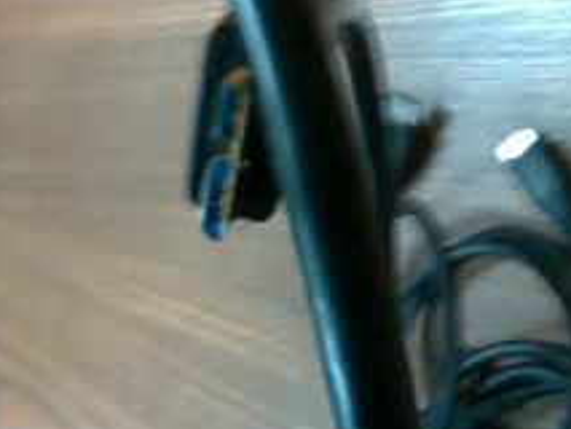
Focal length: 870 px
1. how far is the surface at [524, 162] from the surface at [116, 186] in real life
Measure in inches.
11.1 in.
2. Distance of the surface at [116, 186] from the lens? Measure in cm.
49.7 cm.
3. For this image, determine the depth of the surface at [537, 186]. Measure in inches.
10.5 in.
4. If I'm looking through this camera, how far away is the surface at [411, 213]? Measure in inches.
12.6 in.
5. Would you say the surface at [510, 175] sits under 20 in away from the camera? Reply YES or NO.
YES.
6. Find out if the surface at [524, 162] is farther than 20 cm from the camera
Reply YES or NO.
YES.
